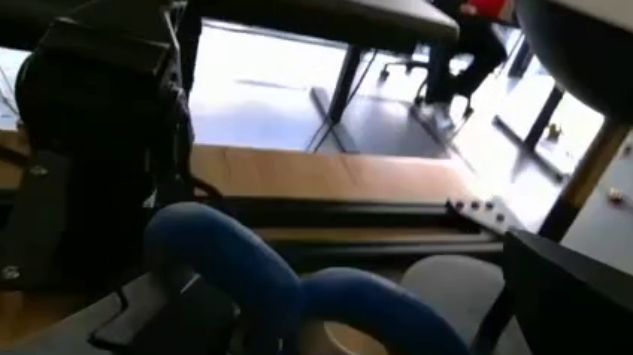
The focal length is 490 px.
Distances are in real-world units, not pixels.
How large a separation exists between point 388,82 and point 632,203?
172.7cm

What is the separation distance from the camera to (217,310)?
8.9 cm

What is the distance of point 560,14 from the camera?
21.7 centimetres

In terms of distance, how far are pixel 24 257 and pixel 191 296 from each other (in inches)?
11.22

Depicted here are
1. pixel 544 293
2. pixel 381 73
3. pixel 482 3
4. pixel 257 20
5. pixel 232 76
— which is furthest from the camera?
pixel 381 73

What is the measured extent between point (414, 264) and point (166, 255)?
0.33m

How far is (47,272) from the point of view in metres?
0.30

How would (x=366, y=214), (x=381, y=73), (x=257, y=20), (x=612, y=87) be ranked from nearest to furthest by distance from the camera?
1. (x=612, y=87)
2. (x=366, y=214)
3. (x=257, y=20)
4. (x=381, y=73)

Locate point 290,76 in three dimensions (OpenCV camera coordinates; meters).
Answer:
(-0.156, -0.620, 2.975)

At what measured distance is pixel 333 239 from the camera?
1.387 feet

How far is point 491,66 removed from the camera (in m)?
3.01

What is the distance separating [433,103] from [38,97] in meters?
3.12

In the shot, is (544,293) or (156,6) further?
(156,6)

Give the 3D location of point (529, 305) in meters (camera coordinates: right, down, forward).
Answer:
(0.042, 0.025, 0.093)

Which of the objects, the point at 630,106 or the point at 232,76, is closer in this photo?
the point at 630,106

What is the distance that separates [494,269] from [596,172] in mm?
161

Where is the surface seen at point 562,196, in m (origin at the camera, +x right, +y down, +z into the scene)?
(0.155, 0.012, 0.300)

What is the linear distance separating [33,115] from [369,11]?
19.12 inches

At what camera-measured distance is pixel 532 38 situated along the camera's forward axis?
0.829ft

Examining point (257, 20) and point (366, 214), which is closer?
point (366, 214)

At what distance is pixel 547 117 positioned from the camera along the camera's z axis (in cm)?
311.2

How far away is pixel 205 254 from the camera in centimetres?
8.5

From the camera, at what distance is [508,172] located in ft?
9.20
